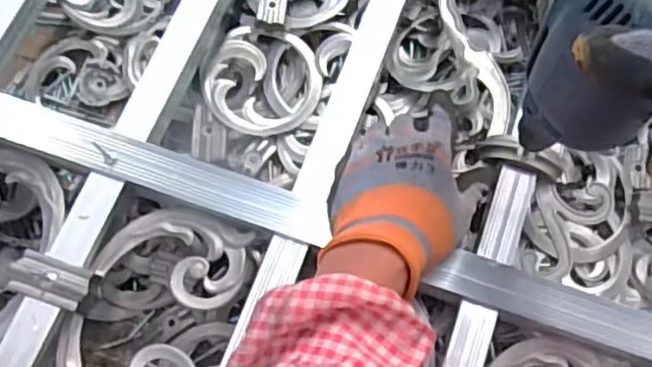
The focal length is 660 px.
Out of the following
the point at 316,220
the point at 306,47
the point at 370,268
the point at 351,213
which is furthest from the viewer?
the point at 306,47

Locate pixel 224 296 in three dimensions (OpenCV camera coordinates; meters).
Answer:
(-0.068, 0.076, 0.453)

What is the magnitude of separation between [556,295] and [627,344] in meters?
0.056

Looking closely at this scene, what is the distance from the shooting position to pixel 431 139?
0.433 m

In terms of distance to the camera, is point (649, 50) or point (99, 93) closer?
point (649, 50)

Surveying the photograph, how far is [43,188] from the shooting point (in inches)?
19.01

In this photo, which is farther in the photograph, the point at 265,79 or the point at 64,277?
the point at 265,79

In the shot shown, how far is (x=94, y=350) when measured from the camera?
1.714ft

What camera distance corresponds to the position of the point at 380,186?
1.370 ft

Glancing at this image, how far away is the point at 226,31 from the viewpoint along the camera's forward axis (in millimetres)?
590

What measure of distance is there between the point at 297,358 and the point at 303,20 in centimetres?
33.0

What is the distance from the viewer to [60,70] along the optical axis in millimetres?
592

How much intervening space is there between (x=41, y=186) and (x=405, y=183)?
263 mm

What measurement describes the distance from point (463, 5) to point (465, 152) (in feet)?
0.488

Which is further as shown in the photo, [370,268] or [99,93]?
[99,93]

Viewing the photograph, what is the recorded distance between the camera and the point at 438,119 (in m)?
0.467

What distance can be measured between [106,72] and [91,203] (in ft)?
0.545

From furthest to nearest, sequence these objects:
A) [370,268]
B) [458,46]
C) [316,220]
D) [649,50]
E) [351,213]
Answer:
[458,46], [316,220], [351,213], [370,268], [649,50]

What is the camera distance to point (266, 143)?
552 millimetres

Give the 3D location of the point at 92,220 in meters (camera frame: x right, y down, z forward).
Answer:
(-0.158, 0.025, 0.460)

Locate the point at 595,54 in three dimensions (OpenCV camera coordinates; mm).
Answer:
(110, -53, 263)

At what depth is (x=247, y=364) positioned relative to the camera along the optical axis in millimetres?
351

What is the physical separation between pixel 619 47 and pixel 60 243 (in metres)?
0.371
